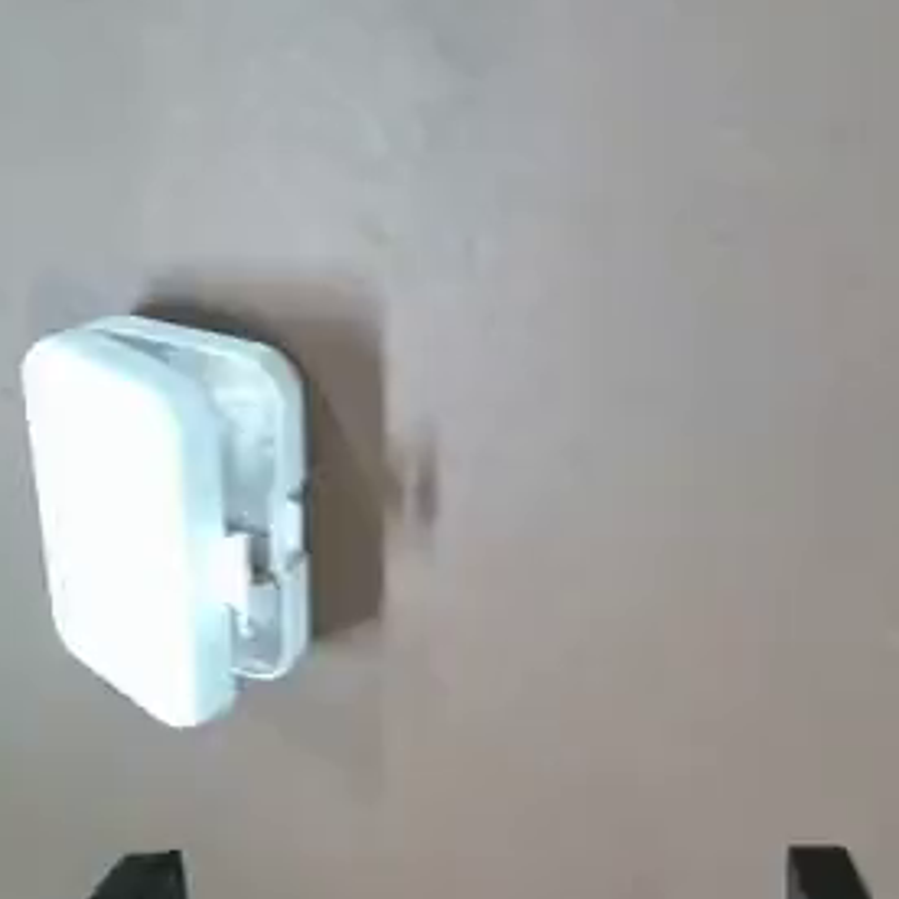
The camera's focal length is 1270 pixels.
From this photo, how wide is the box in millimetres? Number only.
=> 77
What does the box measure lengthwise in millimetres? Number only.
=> 118
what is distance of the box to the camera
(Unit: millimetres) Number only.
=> 346
